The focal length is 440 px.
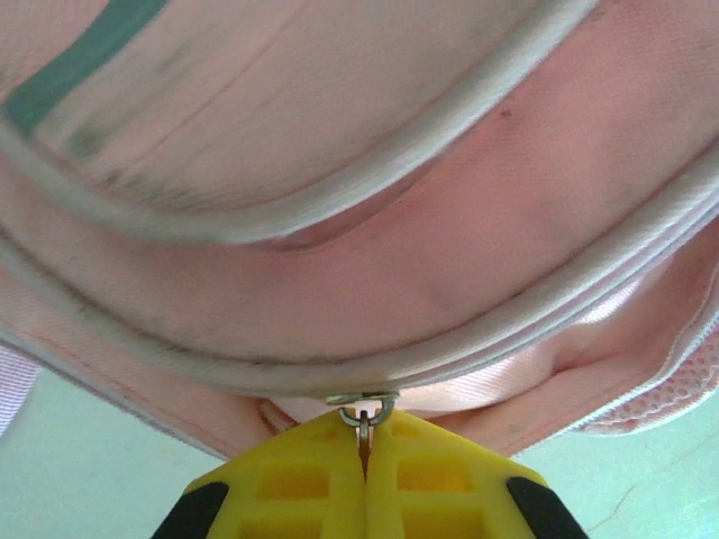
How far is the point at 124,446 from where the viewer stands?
171mm

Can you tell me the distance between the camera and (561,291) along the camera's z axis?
8.7 centimetres

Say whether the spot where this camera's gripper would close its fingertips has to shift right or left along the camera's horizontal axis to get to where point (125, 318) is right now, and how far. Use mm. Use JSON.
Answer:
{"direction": "left", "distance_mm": 56}

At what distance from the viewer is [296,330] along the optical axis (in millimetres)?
95

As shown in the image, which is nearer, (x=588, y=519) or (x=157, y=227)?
(x=157, y=227)

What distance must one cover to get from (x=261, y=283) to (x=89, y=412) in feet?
0.399

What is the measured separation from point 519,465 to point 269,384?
5.2 centimetres

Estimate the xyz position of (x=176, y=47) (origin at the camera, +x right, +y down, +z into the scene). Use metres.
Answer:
(-0.043, -0.051, 0.102)

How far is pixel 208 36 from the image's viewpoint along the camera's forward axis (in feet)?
0.338

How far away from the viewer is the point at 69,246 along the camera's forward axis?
4.02 inches

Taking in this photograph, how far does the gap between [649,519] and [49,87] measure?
0.952ft

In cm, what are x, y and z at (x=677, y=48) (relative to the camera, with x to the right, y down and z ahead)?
(5.8, -4.0, 8.0)

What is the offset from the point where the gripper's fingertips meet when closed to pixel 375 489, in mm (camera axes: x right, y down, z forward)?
(0, -3, -31)

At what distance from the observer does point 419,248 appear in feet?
0.306

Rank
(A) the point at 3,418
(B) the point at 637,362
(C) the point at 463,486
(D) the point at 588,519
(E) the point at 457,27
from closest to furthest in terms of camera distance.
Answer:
(C) the point at 463,486 → (E) the point at 457,27 → (B) the point at 637,362 → (A) the point at 3,418 → (D) the point at 588,519

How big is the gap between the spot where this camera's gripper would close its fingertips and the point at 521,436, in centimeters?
5.0

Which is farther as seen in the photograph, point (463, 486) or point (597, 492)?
point (597, 492)

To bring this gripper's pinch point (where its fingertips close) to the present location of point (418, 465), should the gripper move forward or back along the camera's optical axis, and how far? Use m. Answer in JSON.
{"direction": "back", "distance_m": 0.022}

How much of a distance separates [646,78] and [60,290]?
132 mm

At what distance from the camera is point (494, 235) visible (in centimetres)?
9.1

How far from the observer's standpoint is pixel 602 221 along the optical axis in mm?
87

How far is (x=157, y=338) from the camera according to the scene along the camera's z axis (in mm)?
100

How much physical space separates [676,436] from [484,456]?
207mm

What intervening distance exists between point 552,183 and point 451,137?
0.023 m

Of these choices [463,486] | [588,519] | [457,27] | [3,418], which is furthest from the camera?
[588,519]

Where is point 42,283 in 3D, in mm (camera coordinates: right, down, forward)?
(-74, 4, 101)

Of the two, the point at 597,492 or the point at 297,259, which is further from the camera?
the point at 597,492
